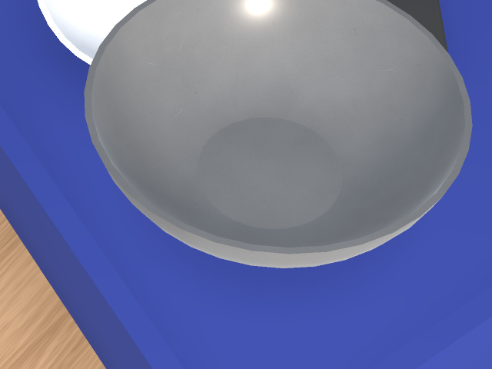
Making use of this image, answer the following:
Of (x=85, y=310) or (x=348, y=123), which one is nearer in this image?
(x=85, y=310)

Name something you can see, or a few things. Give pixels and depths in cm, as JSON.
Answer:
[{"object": "bowl", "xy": [277, 124], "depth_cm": 53.6}]

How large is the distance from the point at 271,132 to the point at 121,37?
0.277 ft

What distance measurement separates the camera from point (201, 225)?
1.609 ft

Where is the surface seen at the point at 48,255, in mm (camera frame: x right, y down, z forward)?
(-81, 29, 465)

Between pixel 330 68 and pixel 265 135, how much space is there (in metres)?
0.046

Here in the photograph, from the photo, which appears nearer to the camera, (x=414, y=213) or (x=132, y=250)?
(x=414, y=213)

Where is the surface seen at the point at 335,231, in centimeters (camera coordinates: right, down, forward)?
(3.9, 2.1, 49.5)

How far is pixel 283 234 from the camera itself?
495mm

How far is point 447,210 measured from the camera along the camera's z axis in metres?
0.538

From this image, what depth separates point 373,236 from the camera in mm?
436

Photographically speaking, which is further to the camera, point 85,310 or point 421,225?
point 421,225

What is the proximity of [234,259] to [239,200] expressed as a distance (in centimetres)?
6.5

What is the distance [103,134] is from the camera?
476 mm

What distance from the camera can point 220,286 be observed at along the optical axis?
1.698 ft

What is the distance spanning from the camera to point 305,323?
1.673 ft

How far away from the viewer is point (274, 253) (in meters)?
0.428

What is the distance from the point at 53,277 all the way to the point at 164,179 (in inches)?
2.55
